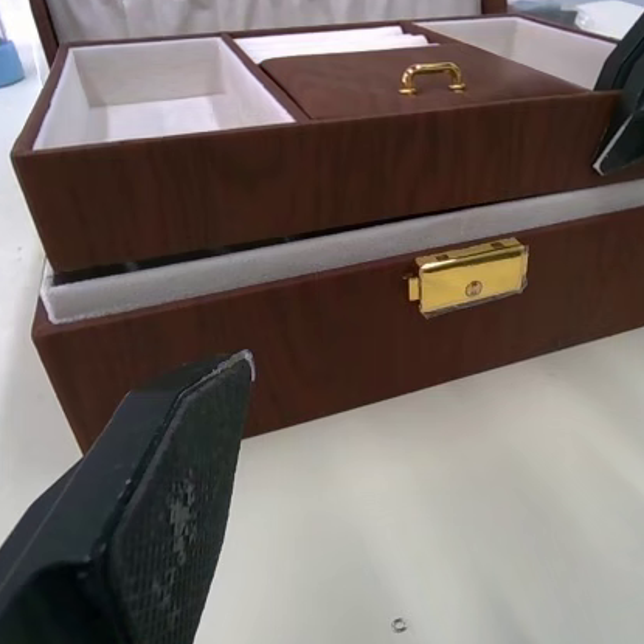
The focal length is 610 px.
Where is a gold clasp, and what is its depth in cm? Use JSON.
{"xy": [478, 273], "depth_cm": 17.2}
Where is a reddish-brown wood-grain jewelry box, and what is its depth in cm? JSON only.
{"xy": [253, 191], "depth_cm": 14.8}
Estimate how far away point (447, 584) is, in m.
0.141
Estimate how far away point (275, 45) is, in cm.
28.0
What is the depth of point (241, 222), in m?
0.151
